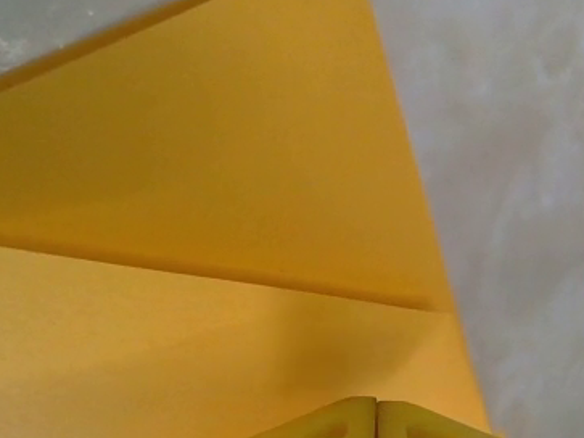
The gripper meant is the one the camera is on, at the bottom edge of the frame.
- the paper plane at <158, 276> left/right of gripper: left
